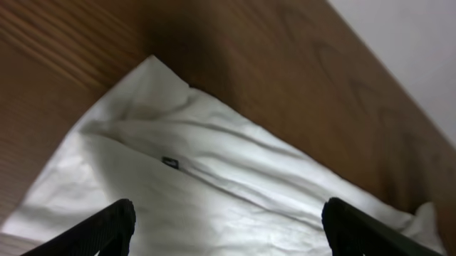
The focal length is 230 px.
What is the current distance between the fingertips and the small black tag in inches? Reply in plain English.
The fingertips are 6.1 inches from the small black tag.

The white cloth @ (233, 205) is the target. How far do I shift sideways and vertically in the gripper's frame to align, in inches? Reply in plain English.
To line the gripper up with the white cloth @ (233, 205) in its own frame, it should move 0.2 inches to the right and 5.1 inches down.

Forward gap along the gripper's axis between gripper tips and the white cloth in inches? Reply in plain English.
The white cloth is 5.3 inches ahead.

